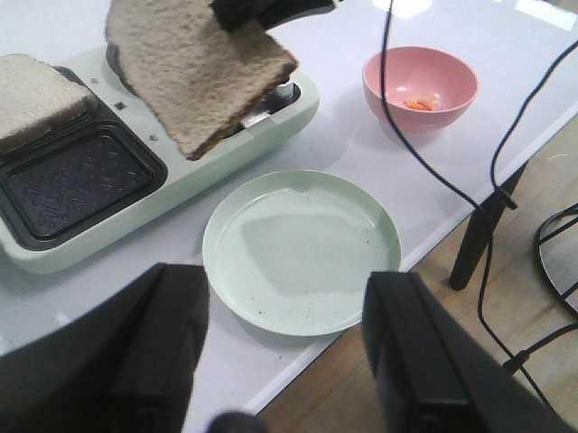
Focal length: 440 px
Q1. For this image, is the camera closer to the pink bowl near <420, 86> or not, when compared with the mint plate near <303, 248>?
A1. No.

Q2. Which of pixel <472, 308> or pixel <214, 183> is the shorter distance from the camera?
A2. Pixel <214, 183>.

Q3. Checking: how far is pixel <156, 392> from my camera right now? In m, please. No need to be exact.
A3. Around 0.07 m.

Q4. please estimate depth for pixel <40, 244>
In m, please. No need to be exact.
A4. Around 0.37 m.

